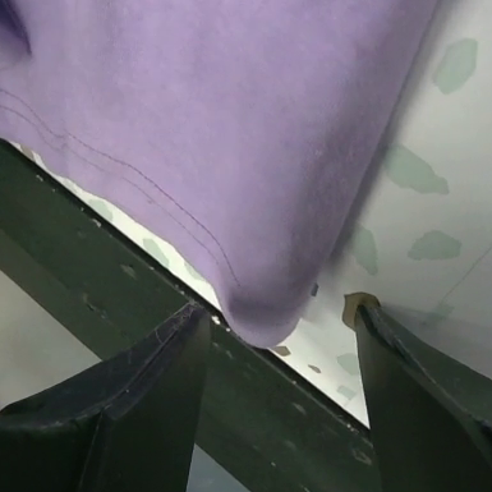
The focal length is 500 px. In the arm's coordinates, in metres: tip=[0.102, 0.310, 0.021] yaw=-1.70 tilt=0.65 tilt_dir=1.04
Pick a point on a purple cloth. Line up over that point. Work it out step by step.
Purple cloth: pixel (212, 82)
Spot straight below the gripper: (281, 313)
Offset right in the picture ≈ -0.026 m
Offset up in the picture ≈ 0.062 m
Picture right, in the arm's axes = (cos(yaw), sin(yaw)) = (cos(-1.70), sin(-1.70)) = (-0.129, -0.992)
Picture up, in the arm's axes = (-sin(yaw), cos(yaw)) = (0.992, -0.129)
Move = offset right · picture right + offset up · picture up = -0.026 · (-0.129, -0.992) + 0.062 · (0.992, -0.129) = (0.065, 0.018) m
Target = tip + move = (0.102, 0.310) + (0.065, 0.018) = (0.167, 0.328) m
Length of the move = √(0.065² + 0.018²) = 0.067 m
Lined up already (within 0.02 m)? 0.067 ≥ 0.02, so no
